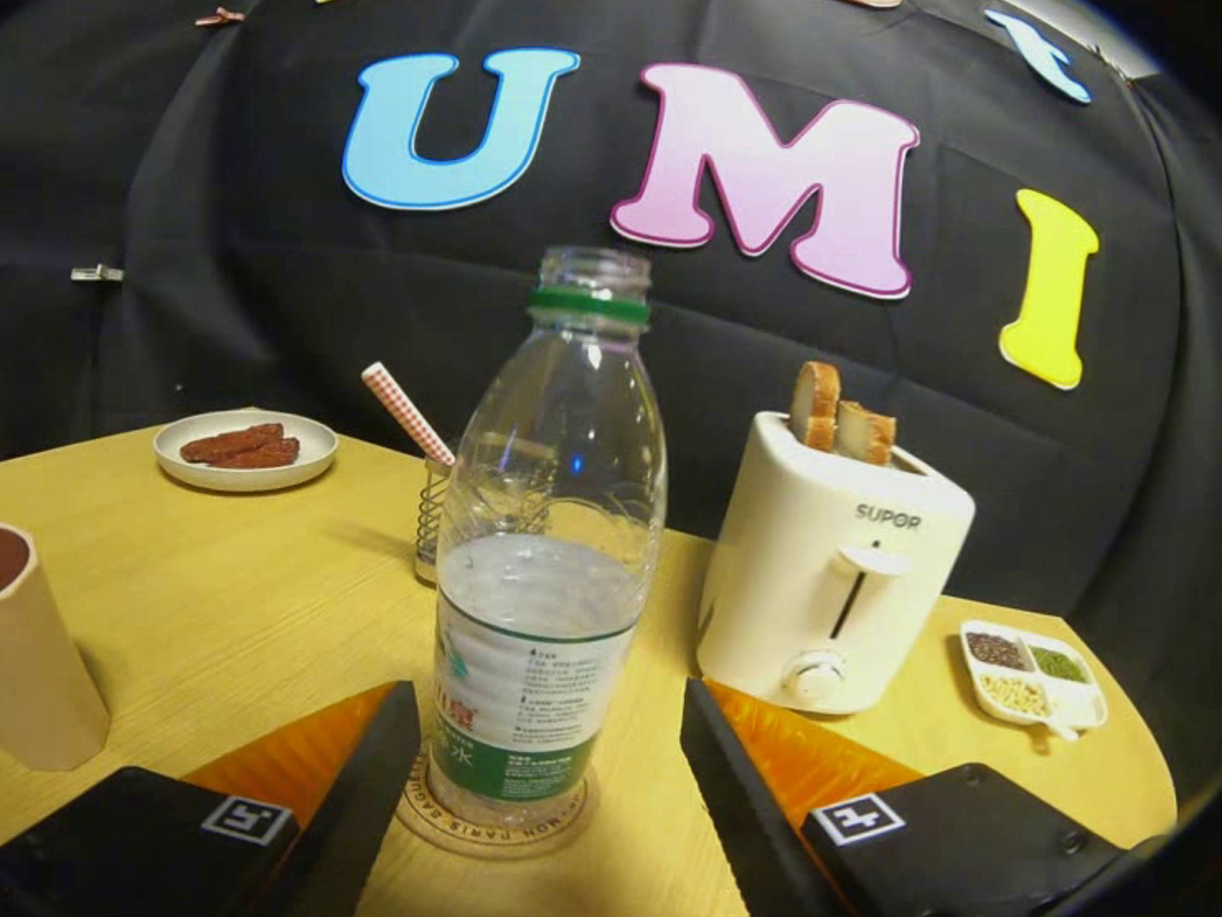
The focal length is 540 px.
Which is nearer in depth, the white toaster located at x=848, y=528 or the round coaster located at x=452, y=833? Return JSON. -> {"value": "round coaster"}
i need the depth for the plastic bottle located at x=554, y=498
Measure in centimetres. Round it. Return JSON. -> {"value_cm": 12}
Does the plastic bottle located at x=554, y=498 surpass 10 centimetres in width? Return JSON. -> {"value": false}
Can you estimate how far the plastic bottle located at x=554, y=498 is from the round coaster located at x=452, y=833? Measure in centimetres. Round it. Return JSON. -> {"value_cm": 15}
